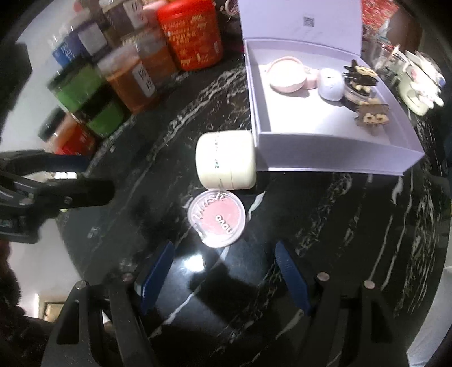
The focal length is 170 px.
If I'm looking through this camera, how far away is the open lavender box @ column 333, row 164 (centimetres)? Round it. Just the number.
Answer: 14
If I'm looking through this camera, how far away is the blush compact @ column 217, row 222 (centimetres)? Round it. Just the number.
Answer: 14
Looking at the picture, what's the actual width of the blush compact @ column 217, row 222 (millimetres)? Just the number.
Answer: 45
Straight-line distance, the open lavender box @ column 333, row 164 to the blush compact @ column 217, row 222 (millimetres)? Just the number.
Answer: 124
